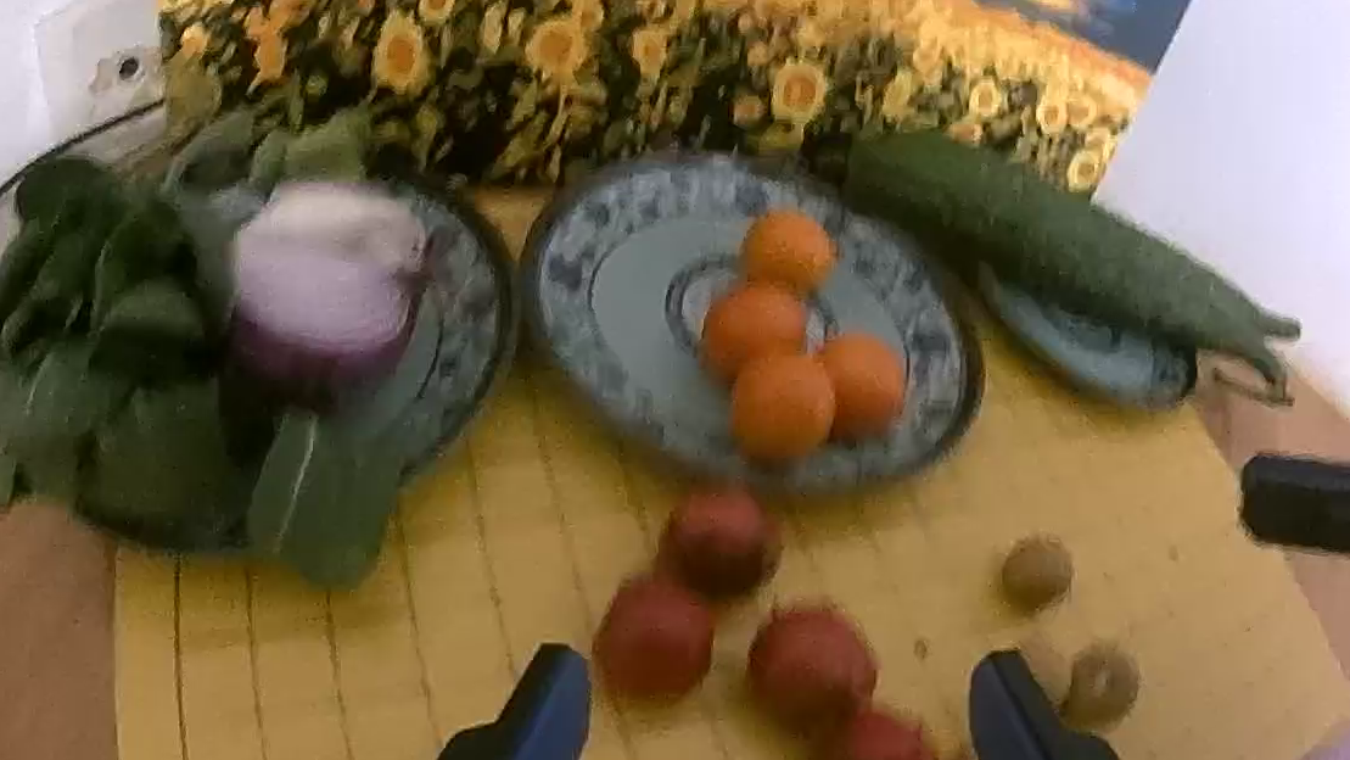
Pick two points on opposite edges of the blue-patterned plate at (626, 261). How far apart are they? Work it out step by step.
True span ~ 17.1 cm
Edges: (543, 215), (959, 437)
Span in the image = sqrt((959 - 543)**2 + (437 - 215)**2) = 472 px
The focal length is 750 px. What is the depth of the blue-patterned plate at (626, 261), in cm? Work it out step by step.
Depth = focal length * true span / span in the image = 750 * 17.1 / 472 = 27.2 cm
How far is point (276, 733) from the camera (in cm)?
14.9
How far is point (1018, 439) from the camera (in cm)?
29.5
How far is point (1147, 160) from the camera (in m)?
0.415
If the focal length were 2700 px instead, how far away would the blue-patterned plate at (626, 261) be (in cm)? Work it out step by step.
Depth = focal length * true span / span in the image = 2700 * 17.1 / 472 = 97.8 cm
